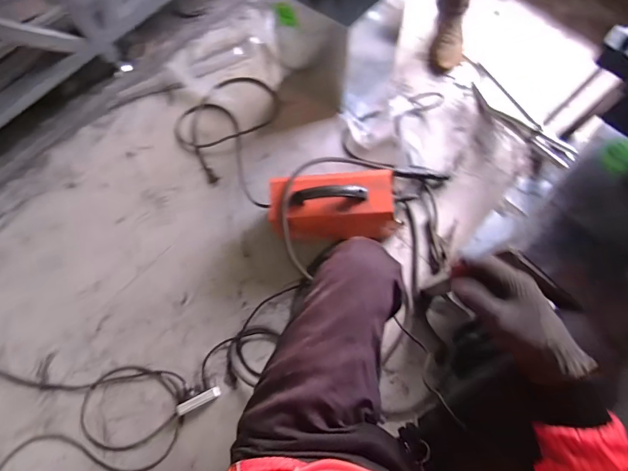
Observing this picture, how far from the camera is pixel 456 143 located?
116.0 centimetres

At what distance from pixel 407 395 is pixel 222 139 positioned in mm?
930

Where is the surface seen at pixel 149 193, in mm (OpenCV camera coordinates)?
(-507, -132, 1152)

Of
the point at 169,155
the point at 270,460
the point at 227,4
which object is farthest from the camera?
the point at 227,4

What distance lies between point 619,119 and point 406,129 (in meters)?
0.62

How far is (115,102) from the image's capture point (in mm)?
1235

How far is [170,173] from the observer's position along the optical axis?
3.839 feet

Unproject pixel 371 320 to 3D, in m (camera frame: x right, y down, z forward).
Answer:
(0.086, 0.125, 0.561)

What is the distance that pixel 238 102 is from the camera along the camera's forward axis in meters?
1.21

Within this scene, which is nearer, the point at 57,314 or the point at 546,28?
the point at 57,314

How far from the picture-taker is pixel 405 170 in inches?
42.47

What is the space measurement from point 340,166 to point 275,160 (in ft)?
0.67

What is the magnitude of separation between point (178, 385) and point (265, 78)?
0.97 meters

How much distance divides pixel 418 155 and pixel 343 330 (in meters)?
0.78

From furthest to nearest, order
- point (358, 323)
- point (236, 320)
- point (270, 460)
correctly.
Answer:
1. point (236, 320)
2. point (358, 323)
3. point (270, 460)

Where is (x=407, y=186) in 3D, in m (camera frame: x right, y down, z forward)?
(0.285, -0.151, 1.121)

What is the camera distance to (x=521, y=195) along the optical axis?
957 mm

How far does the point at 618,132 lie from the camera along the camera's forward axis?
549 millimetres

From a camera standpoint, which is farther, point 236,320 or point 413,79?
point 413,79

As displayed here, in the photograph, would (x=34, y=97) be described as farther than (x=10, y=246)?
Yes

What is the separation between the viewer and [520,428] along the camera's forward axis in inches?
17.83

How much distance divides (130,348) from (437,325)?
0.84 meters

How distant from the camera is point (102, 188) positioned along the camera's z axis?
3.790ft
